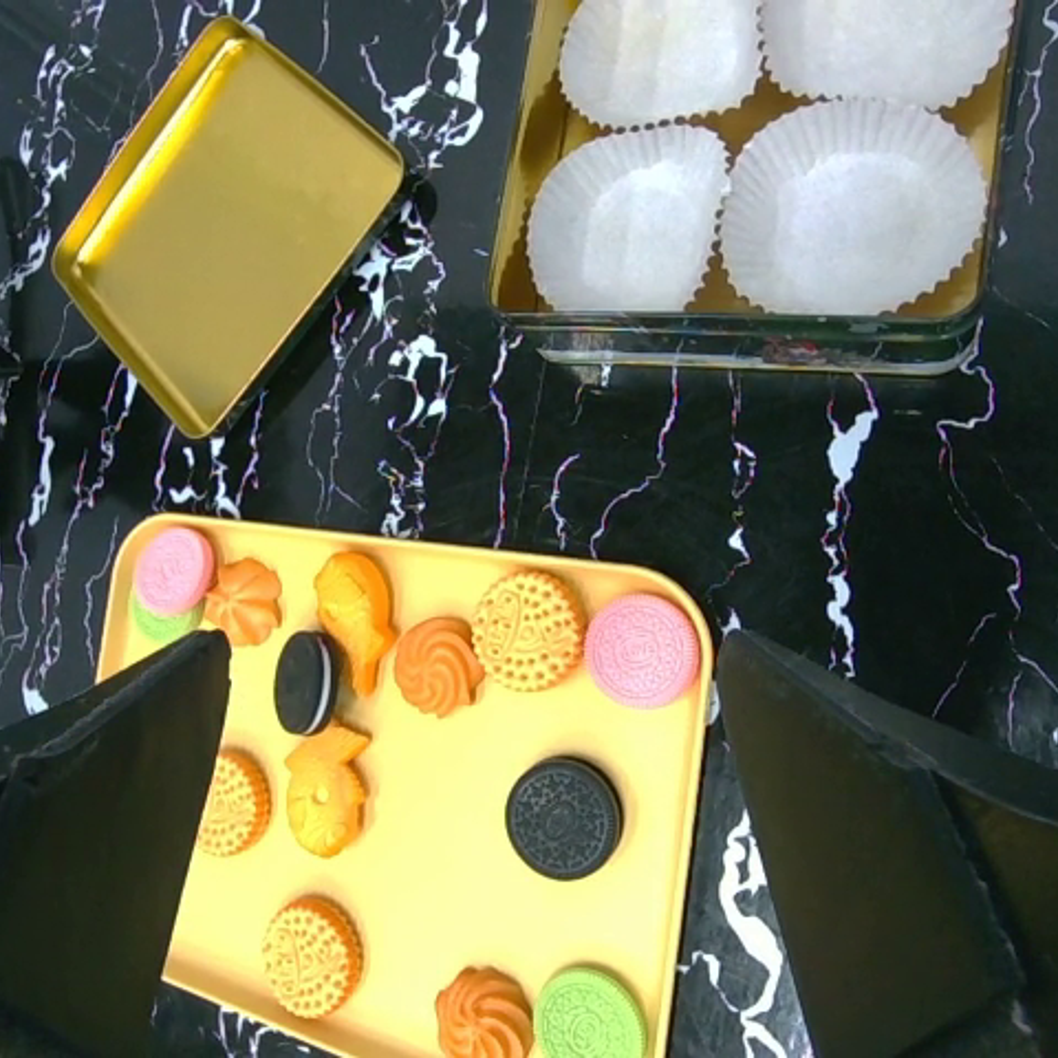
Would a robot that believes the black round cookie at (563, 805) is further left than the orange cookie at (311, 948) in this view be mistaken? yes
Is it false that the orange cookie at (311, 948) sits left of the photo's centre? no
